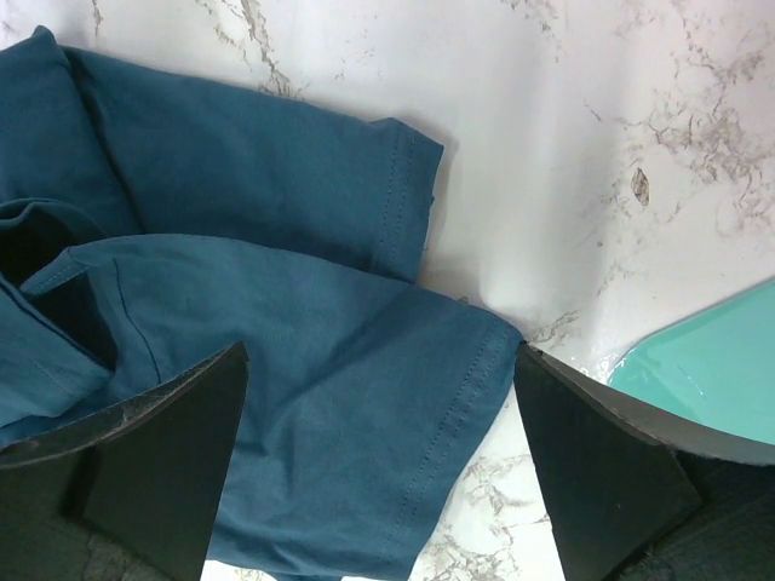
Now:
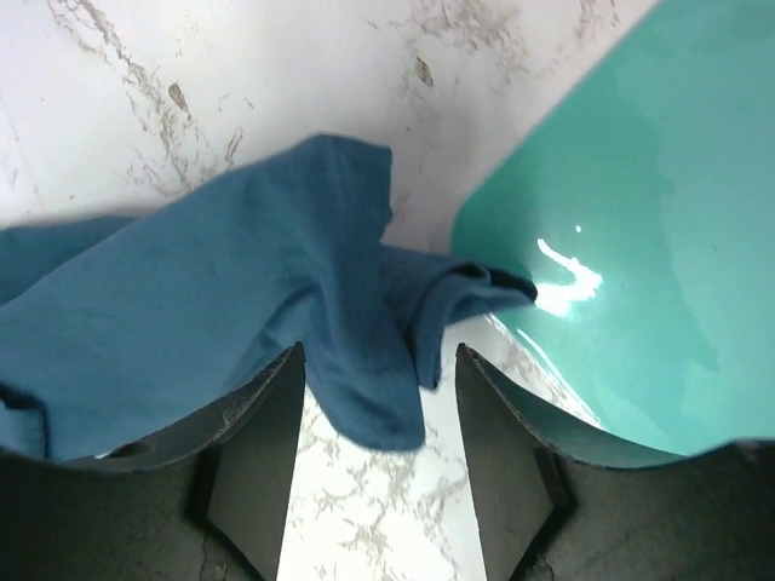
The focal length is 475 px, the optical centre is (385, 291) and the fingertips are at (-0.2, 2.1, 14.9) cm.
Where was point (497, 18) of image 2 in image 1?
[753, 152]
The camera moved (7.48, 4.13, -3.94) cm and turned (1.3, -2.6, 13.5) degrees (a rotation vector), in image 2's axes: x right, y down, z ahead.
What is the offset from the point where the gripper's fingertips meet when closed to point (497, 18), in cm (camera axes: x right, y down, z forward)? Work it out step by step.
Same point in image 1: (753, 152)
Lens distortion: small
Without the rotation = (753, 152) rotated by (-1.3, 2.6, -13.5) degrees = (742, 72)
Parallax in x = 742 − 497 = 245 px
Pixels from centre = 742 − 385 = 357 px
Depth = (focal length × move right − pixels from centre × move ahead) ÷ parallax = (475 × 7.48 − 357 × (-3.94)) ÷ 245 = (3553 − (-1406.58)) ÷ 245 = 4959.58 ÷ 245 = 20.2 cm
Right of the camera ≈ 4.8 cm
Down from the camera ≈ -11.8 cm
Offset = (right, down, depth) − fingertips = (4.8, -11.8, 20.2) − (-0.2, 2.1, 14.9) = (5.0, -13.9, 5.3) cm
Is that point where the fingertips would close? no
